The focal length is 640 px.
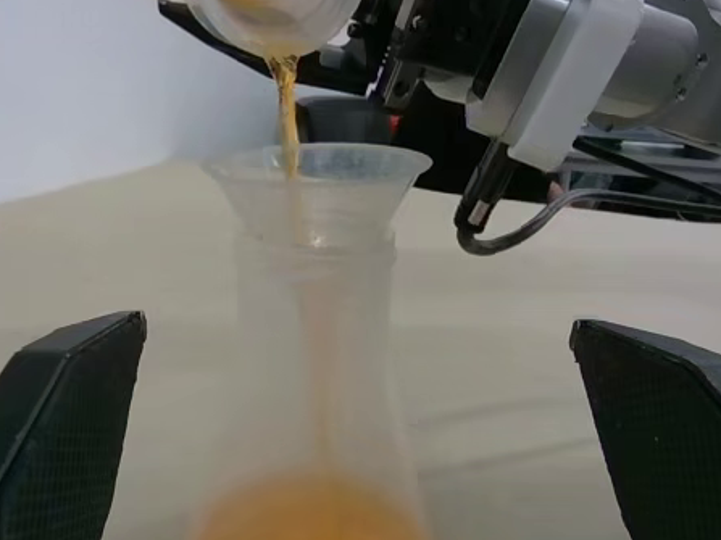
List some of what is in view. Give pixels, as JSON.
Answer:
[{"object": "funnel", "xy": [316, 181]}, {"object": "bottle", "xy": [316, 392]}]

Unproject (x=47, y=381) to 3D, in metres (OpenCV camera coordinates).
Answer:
(-0.034, 0.012, 0.067)

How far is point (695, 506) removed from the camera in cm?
7.2

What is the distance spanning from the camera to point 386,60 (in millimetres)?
205

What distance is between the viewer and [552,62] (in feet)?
0.621

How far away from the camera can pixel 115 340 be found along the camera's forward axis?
0.085m

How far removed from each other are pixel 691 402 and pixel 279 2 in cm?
15.0

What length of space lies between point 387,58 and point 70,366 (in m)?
0.158

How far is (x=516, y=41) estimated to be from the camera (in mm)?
189

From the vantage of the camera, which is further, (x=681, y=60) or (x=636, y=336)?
(x=681, y=60)

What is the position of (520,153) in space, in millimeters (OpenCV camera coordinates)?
(49, -35, 200)

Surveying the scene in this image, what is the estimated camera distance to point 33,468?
0.196 ft

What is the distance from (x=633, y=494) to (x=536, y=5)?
0.481 feet

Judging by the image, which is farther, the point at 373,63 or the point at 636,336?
the point at 373,63

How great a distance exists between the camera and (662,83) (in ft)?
0.774

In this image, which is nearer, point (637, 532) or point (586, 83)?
point (637, 532)

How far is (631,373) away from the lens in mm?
87

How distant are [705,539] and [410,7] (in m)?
0.159
